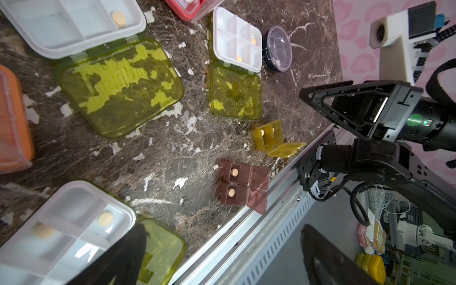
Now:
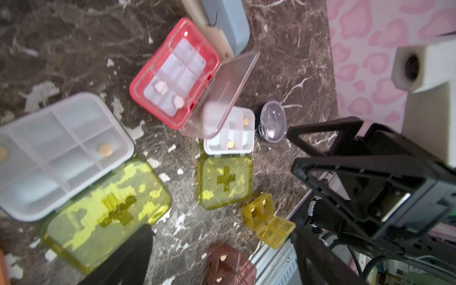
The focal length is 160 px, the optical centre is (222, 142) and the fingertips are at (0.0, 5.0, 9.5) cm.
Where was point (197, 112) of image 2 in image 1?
[206, 17]
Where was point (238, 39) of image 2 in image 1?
out of view
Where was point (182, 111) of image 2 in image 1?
[192, 5]
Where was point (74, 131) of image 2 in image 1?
out of view
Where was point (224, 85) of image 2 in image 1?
out of view
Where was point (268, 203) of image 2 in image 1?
[278, 132]
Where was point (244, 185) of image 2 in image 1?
[253, 108]
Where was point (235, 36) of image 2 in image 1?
out of view
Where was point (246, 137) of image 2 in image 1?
[253, 59]
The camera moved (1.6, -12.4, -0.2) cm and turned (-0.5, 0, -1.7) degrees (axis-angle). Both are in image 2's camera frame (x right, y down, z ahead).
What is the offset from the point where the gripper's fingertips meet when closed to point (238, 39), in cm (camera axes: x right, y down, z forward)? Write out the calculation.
Match in image 1: out of view, so can't triangulate
Estimated depth: about 19.8 cm
Right of the camera: about 2.0 cm
Down from the camera: about -11.9 cm
Offset = (right, down, depth) - fingertips = (2.0, -11.9, 19.8) - (0.0, 5.0, 9.5) = (2.0, -16.9, 10.3) cm
Is that point where the fingertips would close? no
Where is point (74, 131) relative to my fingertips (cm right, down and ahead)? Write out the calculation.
Match in image 1: out of view, so can't triangulate
Estimated depth: about 13.3 cm
Right of the camera = (x - centre x) * depth / focal length = (74 - 222) * 13.3 / 160 = -12.3 cm
Down from the camera = (y - centre y) * depth / focal length = (131 - 142) * 13.3 / 160 = -0.9 cm
Offset = (right, down, depth) - fingertips = (-12.3, -0.9, 13.3) - (0.0, 5.0, 9.5) = (-12.3, -5.9, 3.8) cm
Is that point where the fingertips would close? no
